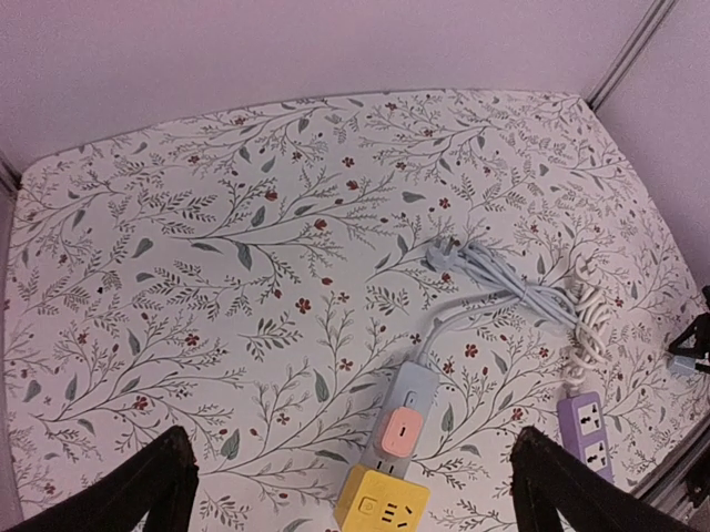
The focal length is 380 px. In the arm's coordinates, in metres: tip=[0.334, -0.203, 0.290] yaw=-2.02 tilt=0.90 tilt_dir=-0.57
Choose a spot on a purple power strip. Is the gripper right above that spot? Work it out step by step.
Purple power strip: pixel (582, 429)
Where the gripper would land: (308, 439)
Gap right in the image ≈ 0.310 m
Gap up in the image ≈ -0.013 m (measured in the arm's xy plane; from this camera angle, the point appears above the landing spot)
Image right, in the arm's axes = (cos(yaw), sin(yaw)) = (cos(-2.02), sin(-2.02)) = (-0.434, -0.901)
Image up, in the arm's axes = (-sin(yaw), cos(yaw)) = (0.901, -0.434)
Move = gap right × image right + gap up × image up = 0.310 × (-0.434, -0.901) + (-0.013) × (0.901, -0.434) = (-0.146, -0.274) m
Target = tip + move = (0.334, -0.203) + (-0.146, -0.274) = (0.188, -0.477) m
Distance to move = √((-0.146)² + (-0.274)²) = 0.310 m
Lined up (within 0.02 m)? 0.310 ≥ 0.02, so no
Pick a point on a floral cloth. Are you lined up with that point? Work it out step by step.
Floral cloth: pixel (217, 276)
Where the gripper would land: (308, 439)
Gap right in the image ≈ -0.110 m
Gap up in the image ≈ 0.171 m
Image right, in the arm's axes = (cos(yaw), sin(yaw)) = (cos(-2.02), sin(-2.02)) = (-0.434, -0.901)
Image up, in the arm's axes = (-sin(yaw), cos(yaw)) = (0.901, -0.434)
Move = gap right × image right + gap up × image up = -0.110 × (-0.434, -0.901) + 0.171 × (0.901, -0.434) = (0.202, 0.025) m
Target = tip + move = (0.334, -0.203) + (0.202, 0.025) = (0.536, -0.178) m
Distance to move = √(0.202² + 0.025²) = 0.204 m
Lined up (within 0.02 m)? 0.204 ≥ 0.02, so no
